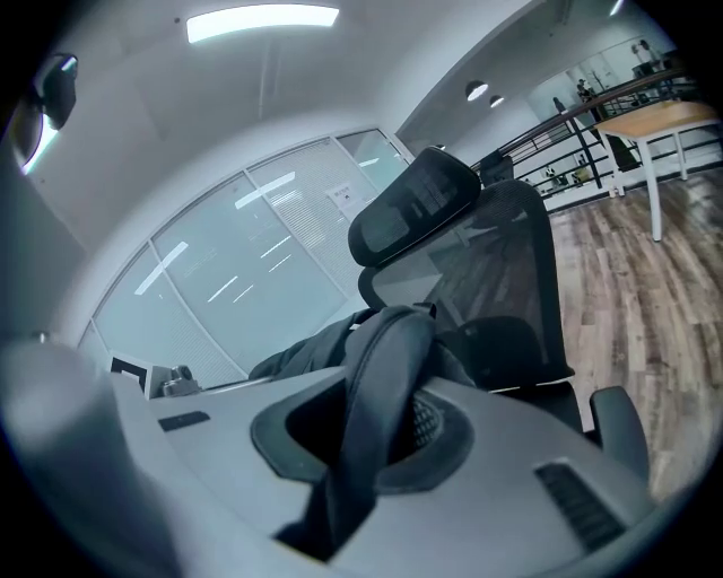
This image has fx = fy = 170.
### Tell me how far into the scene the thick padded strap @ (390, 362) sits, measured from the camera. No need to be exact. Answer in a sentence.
The distance from the camera to the thick padded strap @ (390, 362) comes out to 0.1 m.

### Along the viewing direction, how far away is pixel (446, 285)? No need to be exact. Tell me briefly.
The range from the camera to pixel (446, 285) is 0.4 m.

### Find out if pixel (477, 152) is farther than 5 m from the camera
No

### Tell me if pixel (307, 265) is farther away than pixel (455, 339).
Yes

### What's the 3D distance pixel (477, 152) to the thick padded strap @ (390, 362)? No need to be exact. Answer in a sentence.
Taking depth into account, pixel (477, 152) and the thick padded strap @ (390, 362) are 4.1 m apart.

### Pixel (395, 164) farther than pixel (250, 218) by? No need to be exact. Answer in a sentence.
The depth of pixel (395, 164) exceeds that of pixel (250, 218) by 0.9 m.

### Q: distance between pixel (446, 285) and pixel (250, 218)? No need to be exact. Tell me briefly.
Pixel (446, 285) and pixel (250, 218) sit about 1.6 m from each other.

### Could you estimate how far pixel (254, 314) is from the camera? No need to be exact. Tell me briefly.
The photo places pixel (254, 314) at a depth of 1.2 m.

